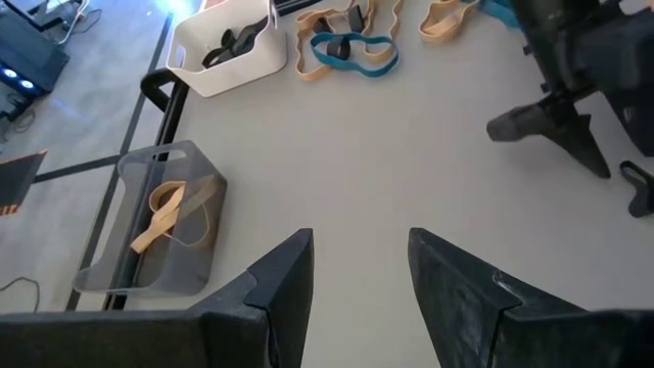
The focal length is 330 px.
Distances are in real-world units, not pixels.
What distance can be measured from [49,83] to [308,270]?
11.971 ft

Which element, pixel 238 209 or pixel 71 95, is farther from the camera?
pixel 71 95

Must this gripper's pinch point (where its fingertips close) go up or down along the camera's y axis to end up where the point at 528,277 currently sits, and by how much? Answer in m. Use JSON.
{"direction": "down", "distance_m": 0.066}

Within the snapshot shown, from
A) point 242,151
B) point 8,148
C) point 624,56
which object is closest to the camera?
point 624,56

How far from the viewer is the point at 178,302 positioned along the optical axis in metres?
0.424

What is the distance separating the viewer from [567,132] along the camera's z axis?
298mm

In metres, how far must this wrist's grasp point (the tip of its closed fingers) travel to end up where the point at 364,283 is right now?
0.263

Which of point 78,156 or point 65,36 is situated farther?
point 65,36

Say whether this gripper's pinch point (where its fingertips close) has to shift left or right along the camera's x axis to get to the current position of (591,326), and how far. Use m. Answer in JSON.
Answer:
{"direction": "right", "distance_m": 0.021}

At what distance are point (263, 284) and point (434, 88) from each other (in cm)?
43.5

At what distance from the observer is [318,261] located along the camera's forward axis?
15.20 inches

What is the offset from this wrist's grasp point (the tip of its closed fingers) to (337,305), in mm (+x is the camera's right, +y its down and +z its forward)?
(-2, 108, 246)

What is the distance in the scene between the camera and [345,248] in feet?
1.254

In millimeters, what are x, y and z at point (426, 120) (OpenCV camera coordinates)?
(124, -86, 426)

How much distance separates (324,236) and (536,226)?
22.5 centimetres

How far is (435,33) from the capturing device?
477mm

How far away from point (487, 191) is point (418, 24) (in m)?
0.302

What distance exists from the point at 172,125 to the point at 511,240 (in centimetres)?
55.6

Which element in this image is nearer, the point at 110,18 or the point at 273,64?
the point at 273,64

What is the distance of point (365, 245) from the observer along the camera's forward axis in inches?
14.80

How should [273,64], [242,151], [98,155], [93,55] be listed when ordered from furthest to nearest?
[93,55], [98,155], [273,64], [242,151]

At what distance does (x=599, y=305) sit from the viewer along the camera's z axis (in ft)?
0.924

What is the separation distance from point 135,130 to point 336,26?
2.006 meters

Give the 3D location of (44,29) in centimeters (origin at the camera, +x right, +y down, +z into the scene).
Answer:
(-266.8, -147.6, 306.2)

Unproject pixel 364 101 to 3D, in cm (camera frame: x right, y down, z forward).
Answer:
(4.9, -12.3, 47.5)

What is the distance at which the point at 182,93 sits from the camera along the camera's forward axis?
621mm

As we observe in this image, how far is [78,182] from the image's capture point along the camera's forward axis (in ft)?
6.800
